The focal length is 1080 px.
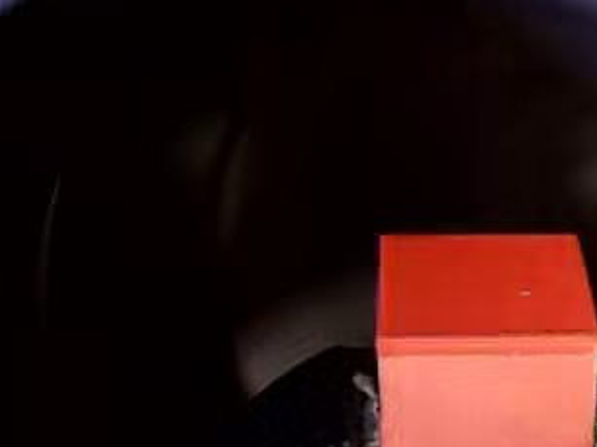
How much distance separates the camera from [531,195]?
0.728ft

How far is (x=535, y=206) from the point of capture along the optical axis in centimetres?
22.2

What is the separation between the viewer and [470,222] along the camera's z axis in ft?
0.751

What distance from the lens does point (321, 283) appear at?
0.805 ft

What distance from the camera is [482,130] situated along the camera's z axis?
0.223 meters

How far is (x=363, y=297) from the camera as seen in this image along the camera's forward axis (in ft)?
0.801

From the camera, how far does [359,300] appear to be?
244mm

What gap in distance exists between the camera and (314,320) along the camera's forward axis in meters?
0.248

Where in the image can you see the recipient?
(137, 193)
